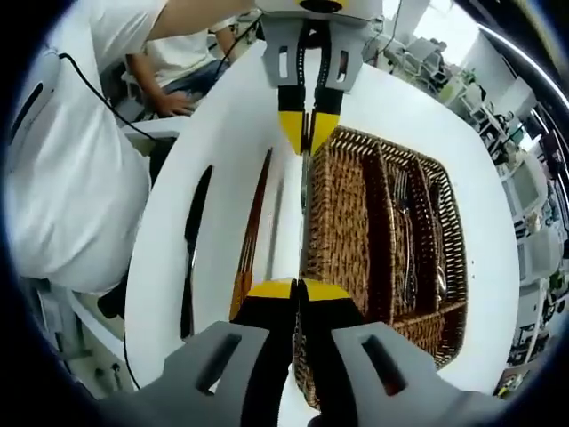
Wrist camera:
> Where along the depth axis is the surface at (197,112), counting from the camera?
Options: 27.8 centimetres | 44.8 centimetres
27.8 centimetres
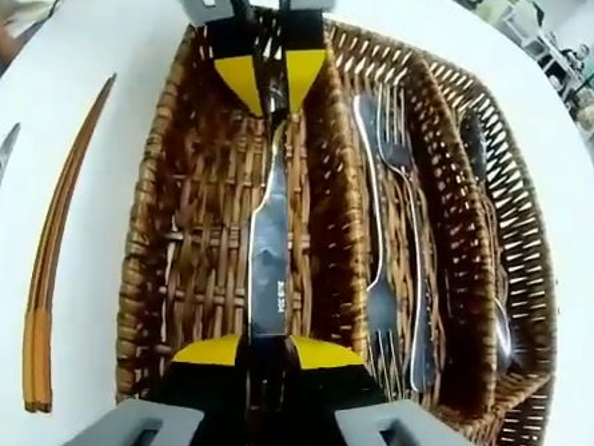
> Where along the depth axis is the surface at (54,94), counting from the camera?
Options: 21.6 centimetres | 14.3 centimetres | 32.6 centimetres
14.3 centimetres
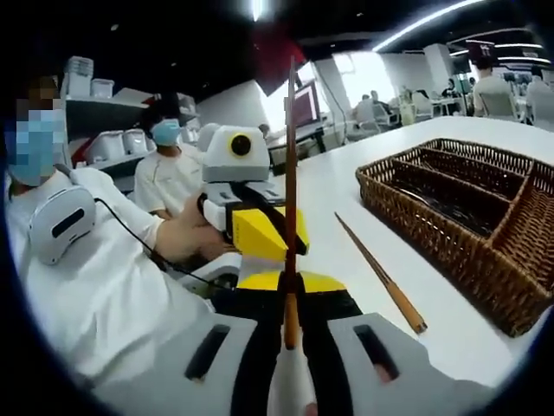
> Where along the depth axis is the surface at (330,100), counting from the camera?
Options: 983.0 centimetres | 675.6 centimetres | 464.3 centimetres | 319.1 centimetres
319.1 centimetres
